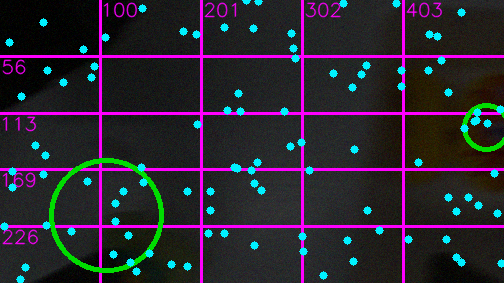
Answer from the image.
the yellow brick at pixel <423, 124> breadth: 0.020 m
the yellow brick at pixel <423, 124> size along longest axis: 0.060 m
